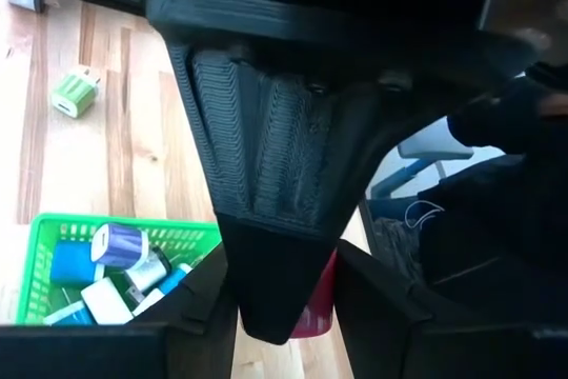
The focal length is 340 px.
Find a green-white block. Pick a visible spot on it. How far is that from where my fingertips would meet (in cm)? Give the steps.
Where the fingertips would meet: pixel (288, 252), depth ~ 11.0 cm
Green-white block: pixel (75, 94), depth ~ 33.0 cm
Forward = object depth - fingertip depth = 33.0 - 11.0 = 22.0 cm
Right of the fingertips ~ -18.7 cm
Down from the fingertips ~ -11.5 cm
Total distance = sqrt(forward**2 + right**2 + down**2) = sqrt(22.0**2 + (-18.7)**2 + (-11.5)**2) = 31.1 cm
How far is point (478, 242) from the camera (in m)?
0.660
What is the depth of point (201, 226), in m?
0.307
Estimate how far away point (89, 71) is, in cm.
37.5
